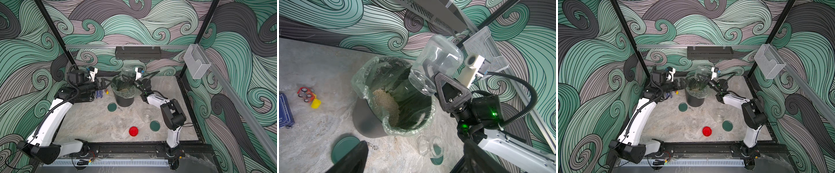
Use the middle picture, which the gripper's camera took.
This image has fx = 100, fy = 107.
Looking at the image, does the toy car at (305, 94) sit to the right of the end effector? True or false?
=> False
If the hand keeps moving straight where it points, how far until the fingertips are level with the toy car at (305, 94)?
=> Close to 203 millimetres.
